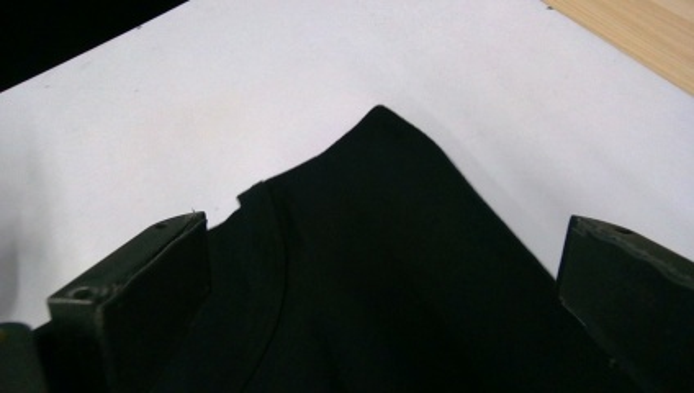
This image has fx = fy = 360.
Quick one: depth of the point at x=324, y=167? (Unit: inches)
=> 8.1 in
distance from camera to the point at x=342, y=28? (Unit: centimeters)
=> 25.9 cm
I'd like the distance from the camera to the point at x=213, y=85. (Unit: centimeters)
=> 25.5 cm
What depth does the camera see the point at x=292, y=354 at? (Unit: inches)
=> 6.3 in
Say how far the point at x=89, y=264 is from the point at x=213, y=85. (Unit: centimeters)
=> 14.0 cm
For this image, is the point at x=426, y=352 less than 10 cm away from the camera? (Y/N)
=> N
